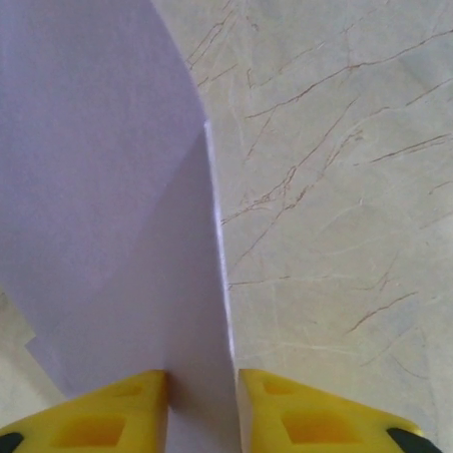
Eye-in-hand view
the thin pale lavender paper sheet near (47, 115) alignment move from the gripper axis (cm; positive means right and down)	[-4.5, -5.5]
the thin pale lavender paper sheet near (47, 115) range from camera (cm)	11.5
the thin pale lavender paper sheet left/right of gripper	left
